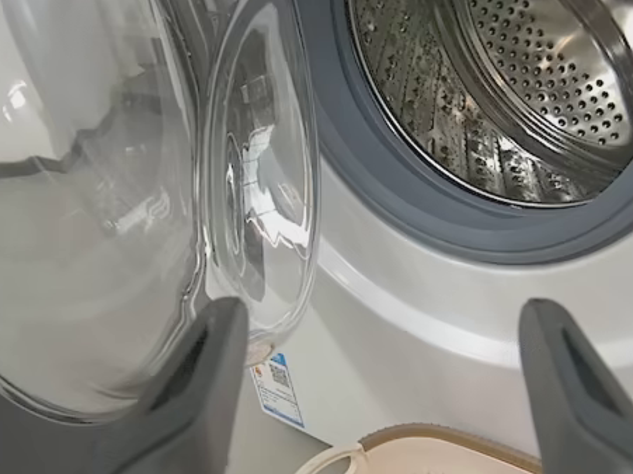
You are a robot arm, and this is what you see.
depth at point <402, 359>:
59.0 cm
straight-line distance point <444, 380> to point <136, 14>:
40.2 cm
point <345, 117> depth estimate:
56.0 cm
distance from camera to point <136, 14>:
26.5 cm
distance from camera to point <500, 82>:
78.8 cm
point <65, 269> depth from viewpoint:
24.5 cm
